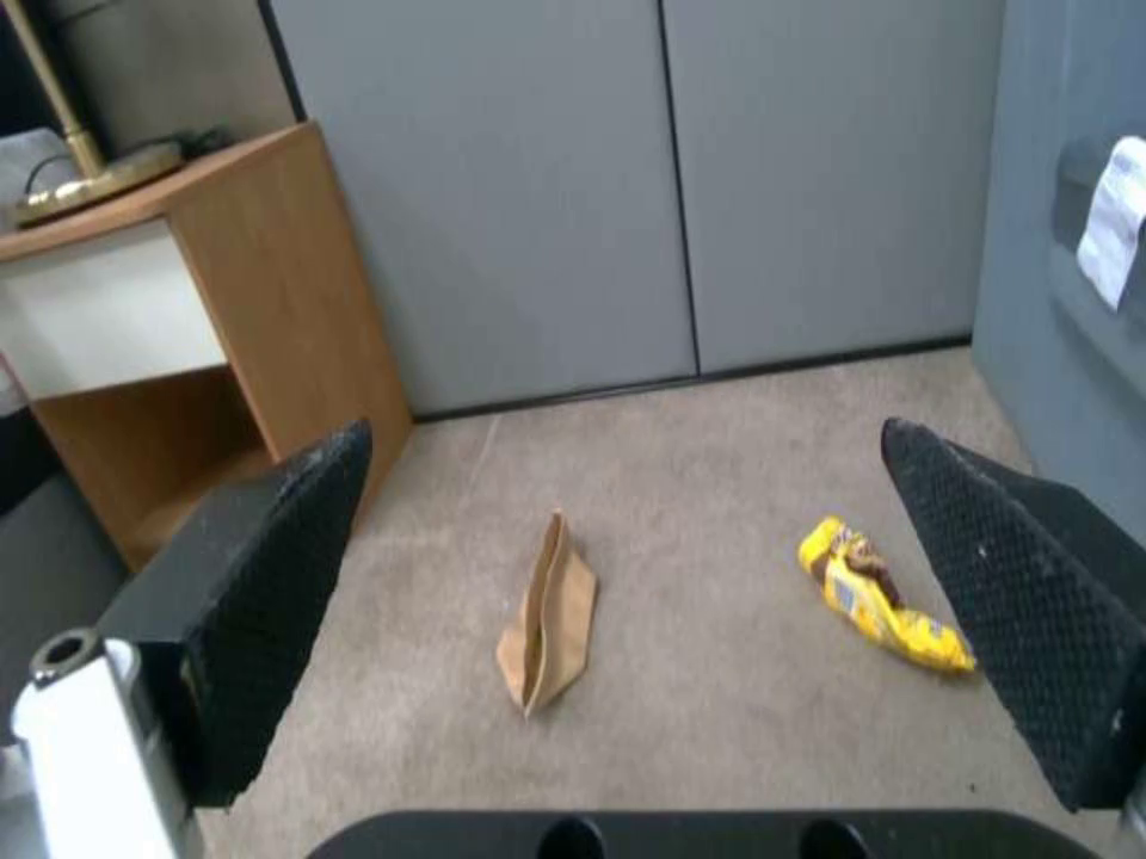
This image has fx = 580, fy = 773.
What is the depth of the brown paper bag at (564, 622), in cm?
65.2
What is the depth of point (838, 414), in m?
0.822
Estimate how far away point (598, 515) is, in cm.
80.1
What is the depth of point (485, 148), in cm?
87.3
